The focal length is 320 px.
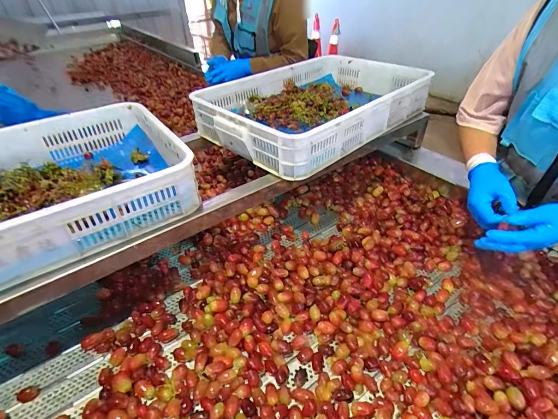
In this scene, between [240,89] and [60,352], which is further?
[240,89]

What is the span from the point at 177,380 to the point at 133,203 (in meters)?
0.29

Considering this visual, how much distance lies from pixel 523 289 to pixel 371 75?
0.77 m

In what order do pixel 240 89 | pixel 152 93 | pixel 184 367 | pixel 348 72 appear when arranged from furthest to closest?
pixel 152 93 > pixel 348 72 > pixel 240 89 > pixel 184 367

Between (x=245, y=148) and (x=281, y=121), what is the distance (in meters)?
0.21

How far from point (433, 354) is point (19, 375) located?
0.69 m

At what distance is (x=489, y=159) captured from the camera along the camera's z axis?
647 millimetres

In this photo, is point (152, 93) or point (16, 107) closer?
point (16, 107)

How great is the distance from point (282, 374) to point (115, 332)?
314 millimetres

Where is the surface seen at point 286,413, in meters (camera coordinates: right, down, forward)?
(0.011, 0.301, 0.472)

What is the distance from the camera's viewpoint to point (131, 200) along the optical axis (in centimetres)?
51.4

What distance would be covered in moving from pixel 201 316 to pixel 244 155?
382 millimetres

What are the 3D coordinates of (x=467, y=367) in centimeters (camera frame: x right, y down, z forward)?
(29.8, 25.0, 50.5)

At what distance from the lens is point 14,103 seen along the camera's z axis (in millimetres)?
1144

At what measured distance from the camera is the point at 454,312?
1.964ft

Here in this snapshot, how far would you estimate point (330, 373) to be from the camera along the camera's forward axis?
522 mm

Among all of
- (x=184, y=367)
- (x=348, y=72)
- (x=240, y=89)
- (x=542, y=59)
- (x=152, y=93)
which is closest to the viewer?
(x=184, y=367)

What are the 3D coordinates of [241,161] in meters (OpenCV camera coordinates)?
(-0.118, -0.153, 1.014)

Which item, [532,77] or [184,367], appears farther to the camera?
[532,77]

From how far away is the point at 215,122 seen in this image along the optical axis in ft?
2.44

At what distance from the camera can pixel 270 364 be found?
1.699 feet

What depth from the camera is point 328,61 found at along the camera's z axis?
115.2 centimetres

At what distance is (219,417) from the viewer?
1.518 feet
